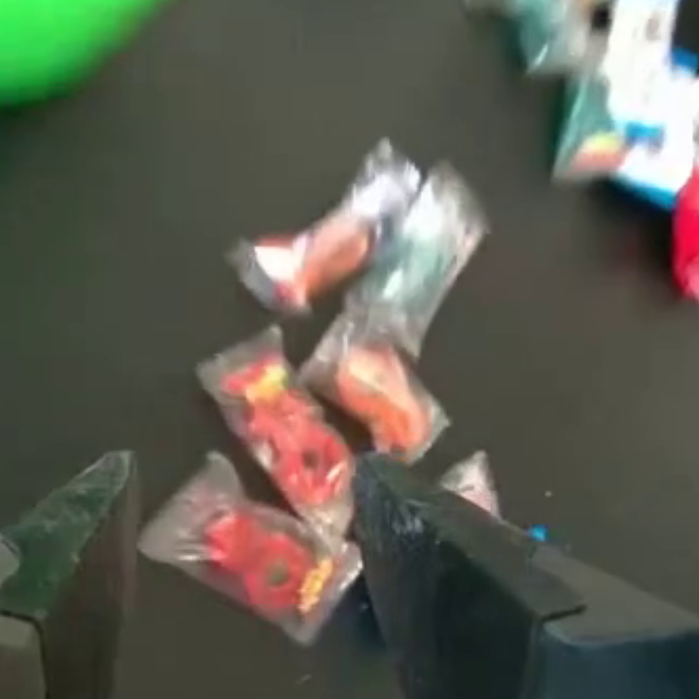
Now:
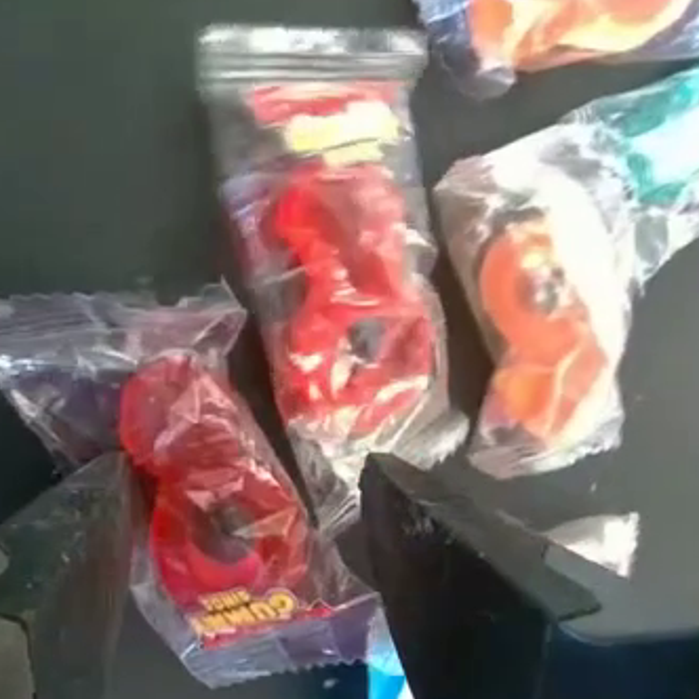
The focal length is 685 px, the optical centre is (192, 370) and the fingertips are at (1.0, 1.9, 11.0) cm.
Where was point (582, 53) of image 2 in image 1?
[334, 281]
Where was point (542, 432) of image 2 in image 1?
[405, 442]
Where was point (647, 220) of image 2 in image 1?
[407, 320]
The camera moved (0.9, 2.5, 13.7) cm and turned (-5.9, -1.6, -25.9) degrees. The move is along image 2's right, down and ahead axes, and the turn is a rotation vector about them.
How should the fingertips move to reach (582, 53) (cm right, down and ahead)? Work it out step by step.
Match in image 1: (334, 281)
Lens distortion: small
Corrected for the turn = (334, 281) rotated by (5.9, 1.6, 25.9) degrees = (397, 287)
Shift in y = 287 - 53 = 234 px
Pixels from centre = 287 - 370 = -83 px
Depth = (focal length * move down - pixels from centre * move ahead) / shift = (685 * 2.5 - (-83) * 13.7) / 234 = (1712.5 - (-1137.1)) / 234 = 2849.6 / 234 = 12.2 cm
Right of the camera ≈ 7.1 cm
Down from the camera ≈ -5.7 cm
Offset = (right, down, depth) - fingertips = (7.1, -5.7, 12.2) - (1.0, 1.9, 11.0) = (6.1, -7.6, 1.2) cm
Is that point where the fingertips would close? no
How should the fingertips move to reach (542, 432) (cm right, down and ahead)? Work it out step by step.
Match in image 1: (405, 442)
Lens distortion: small
Corrected for the turn = (405, 442) rotated by (5.9, 1.6, 25.9) degrees = (386, 463)
Shift in x = 386 - 542 = -156 px
Pixels from centre = 386 - 192 = 194 px
Depth = (focal length * move right - pixels from centre * move ahead) / shift = (685 * 0.9 - 194 * 13.7) / (-156) = (616.5 - 2657.8) / (-156) = -2041.3 / (-156) = 13.1 cm
Right of the camera = (x - centre x) * depth / focal length = (542 - 192) * 13.1 / 685 = 6.7 cm
Down from the camera = (y - centre y) * depth / focal length = (432 - 370) * 13.1 / 685 = 1.2 cm
Offset = (right, down, depth) - fingertips = (6.7, 1.2, 13.1) - (1.0, 1.9, 11.0) = (5.7, -0.7, 2.1) cm
Is that point where the fingertips would close? no
